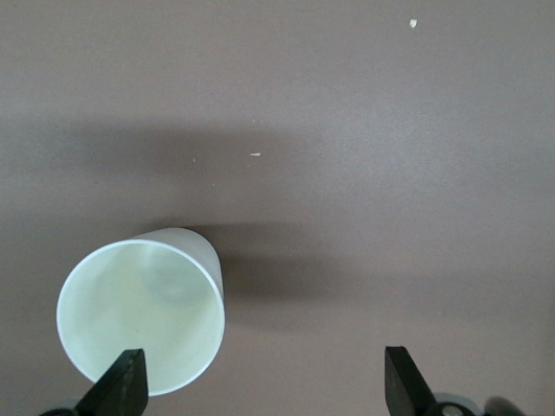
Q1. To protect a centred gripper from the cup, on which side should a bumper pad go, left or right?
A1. left

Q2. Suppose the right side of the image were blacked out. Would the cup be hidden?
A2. no

